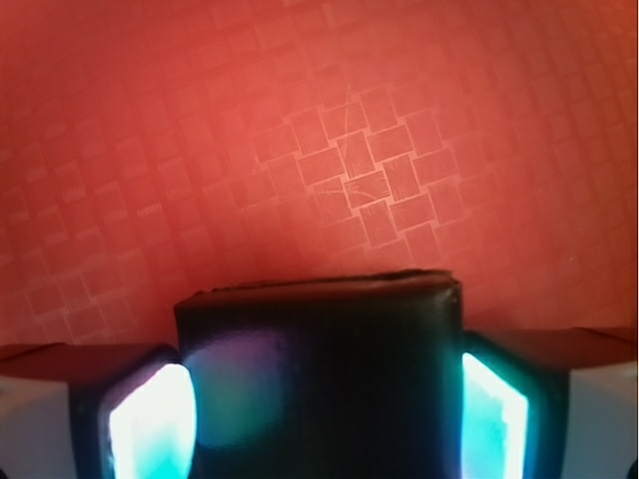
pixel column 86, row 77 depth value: 89 mm
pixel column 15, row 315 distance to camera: 91 mm
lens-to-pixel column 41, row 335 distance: 92 mm
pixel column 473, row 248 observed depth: 94 mm
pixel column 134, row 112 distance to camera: 89 mm
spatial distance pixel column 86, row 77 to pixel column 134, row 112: 19 mm
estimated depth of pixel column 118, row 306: 91 mm
